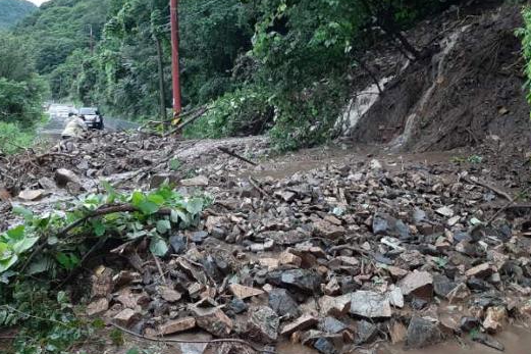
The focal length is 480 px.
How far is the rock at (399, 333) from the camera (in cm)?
349.8
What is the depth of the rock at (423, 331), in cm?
345.1
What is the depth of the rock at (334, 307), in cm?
362.1
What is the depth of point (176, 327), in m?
3.398
